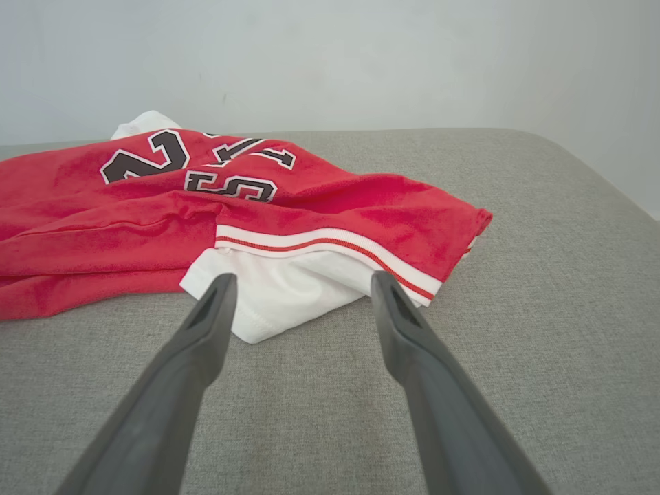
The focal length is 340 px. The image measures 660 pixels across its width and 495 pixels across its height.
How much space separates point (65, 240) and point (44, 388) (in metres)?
0.096

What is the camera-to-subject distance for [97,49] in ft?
1.721

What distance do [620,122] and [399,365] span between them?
0.807 metres

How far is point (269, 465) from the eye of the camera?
0.513 feet

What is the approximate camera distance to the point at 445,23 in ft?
1.761

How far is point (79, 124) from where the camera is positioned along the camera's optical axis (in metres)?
0.590

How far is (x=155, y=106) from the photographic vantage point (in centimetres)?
58.2

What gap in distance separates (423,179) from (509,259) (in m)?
0.119

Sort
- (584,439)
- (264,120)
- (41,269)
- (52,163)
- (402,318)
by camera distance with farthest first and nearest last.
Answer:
(264,120) > (52,163) > (41,269) > (584,439) > (402,318)

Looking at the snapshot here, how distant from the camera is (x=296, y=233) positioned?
22.4 centimetres

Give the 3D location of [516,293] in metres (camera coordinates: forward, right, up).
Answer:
(0.235, 0.130, -0.032)

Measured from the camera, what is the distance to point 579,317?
0.224 meters

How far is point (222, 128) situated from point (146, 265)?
1.490 feet

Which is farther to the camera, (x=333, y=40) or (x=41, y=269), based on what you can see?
(x=333, y=40)

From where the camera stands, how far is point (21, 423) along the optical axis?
165 millimetres

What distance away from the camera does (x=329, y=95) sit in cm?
59.1

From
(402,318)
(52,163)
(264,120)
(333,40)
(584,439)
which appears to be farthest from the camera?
(264,120)

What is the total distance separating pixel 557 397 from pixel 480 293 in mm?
76

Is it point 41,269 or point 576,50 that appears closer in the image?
point 41,269

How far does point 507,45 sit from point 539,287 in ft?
1.612

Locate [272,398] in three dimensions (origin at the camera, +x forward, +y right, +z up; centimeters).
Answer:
(17.9, -3.2, -8.3)

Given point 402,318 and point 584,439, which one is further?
point 584,439

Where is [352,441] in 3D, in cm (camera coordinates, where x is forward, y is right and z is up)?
(16.5, 1.2, -9.9)
